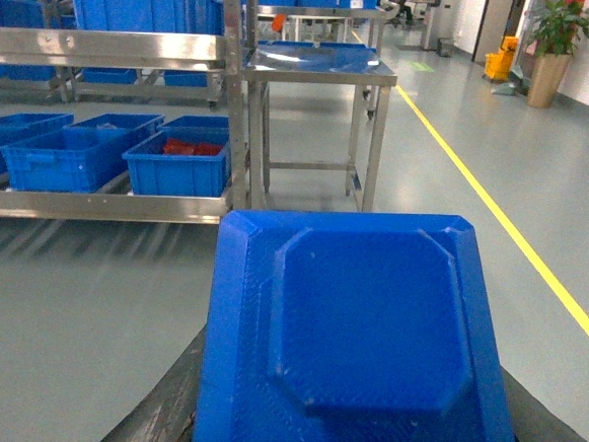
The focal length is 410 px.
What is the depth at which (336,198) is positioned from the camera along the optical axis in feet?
7.710

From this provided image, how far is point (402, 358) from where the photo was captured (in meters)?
0.062

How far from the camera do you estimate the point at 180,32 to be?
4.011ft

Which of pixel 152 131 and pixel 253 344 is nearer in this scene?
pixel 253 344

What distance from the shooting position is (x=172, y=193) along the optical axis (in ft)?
4.998

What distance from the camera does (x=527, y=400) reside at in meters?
0.071

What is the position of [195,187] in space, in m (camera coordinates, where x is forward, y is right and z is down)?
(1.513, -0.365, -0.125)

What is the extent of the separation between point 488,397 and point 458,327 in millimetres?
12

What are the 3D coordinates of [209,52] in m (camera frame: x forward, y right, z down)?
(1.232, -0.255, -0.507)

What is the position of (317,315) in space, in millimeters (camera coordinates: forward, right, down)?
(63, 4, 15)

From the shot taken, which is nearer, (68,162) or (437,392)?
(437,392)

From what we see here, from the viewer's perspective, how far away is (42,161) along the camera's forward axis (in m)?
1.505

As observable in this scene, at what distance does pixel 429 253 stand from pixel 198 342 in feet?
0.138

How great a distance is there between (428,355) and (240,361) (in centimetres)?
2.9

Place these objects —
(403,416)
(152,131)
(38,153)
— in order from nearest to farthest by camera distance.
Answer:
(403,416), (38,153), (152,131)

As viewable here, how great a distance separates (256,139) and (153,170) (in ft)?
1.324

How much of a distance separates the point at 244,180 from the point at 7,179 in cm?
95.4

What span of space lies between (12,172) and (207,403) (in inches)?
71.15

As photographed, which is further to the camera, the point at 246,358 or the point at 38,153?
the point at 38,153

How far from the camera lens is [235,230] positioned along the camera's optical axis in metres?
0.069

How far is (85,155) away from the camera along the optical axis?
1.493 metres

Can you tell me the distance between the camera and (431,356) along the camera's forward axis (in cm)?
6.2

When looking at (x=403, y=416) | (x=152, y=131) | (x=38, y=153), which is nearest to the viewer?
(x=403, y=416)
